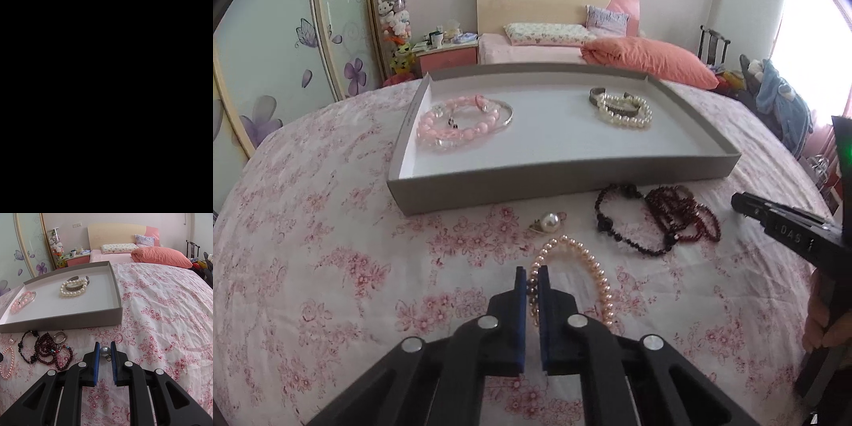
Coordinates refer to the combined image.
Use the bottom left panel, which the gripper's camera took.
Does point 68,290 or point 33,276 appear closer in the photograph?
point 68,290

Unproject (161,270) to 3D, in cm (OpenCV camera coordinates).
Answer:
(19.5, -17.1, 28.5)

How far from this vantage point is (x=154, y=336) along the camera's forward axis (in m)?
0.133

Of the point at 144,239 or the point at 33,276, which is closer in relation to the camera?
the point at 33,276

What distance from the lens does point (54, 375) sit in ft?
0.200

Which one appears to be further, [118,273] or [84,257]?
[84,257]

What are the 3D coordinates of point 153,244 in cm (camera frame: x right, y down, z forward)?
(99.1, -156.5, 148.8)

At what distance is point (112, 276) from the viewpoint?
215 millimetres

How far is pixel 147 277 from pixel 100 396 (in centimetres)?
28.5

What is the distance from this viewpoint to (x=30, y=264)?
3.409 feet

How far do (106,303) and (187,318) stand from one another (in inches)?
6.40

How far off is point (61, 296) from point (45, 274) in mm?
146

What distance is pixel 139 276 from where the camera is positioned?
0.241 m

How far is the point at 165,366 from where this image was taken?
10.4 centimetres

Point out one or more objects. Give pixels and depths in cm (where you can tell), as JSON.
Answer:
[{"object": "grey pearl pendant", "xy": [105, 351], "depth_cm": 11.9}, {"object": "silver ring", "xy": [59, 337]}]

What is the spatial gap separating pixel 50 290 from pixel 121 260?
1.198 metres

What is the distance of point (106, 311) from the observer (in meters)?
0.128

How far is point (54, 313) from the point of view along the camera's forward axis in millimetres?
182
